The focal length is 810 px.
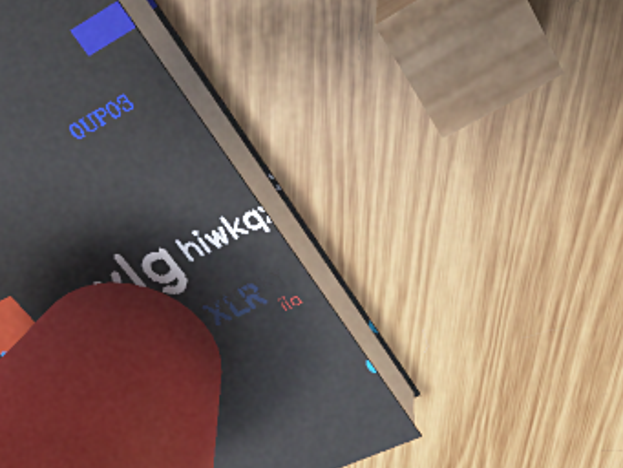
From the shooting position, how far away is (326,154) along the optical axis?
229 millimetres

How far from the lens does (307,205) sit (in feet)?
0.780

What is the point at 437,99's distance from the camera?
18.6 centimetres

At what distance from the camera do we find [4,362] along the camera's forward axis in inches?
7.86

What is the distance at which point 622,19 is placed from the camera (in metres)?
0.203

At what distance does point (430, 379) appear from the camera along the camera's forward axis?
0.265m

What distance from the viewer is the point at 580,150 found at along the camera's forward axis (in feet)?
0.724

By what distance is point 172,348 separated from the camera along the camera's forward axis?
0.213 m
